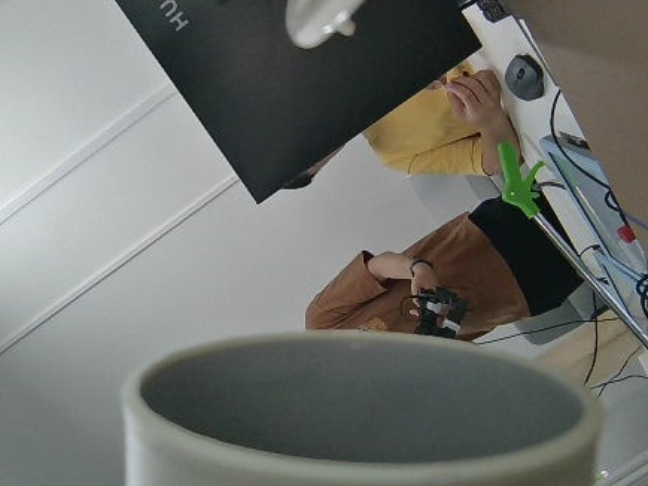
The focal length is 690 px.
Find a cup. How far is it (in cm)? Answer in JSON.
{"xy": [301, 462], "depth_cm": 8.8}
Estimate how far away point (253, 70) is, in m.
0.790
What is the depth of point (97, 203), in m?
2.713
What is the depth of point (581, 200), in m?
1.225
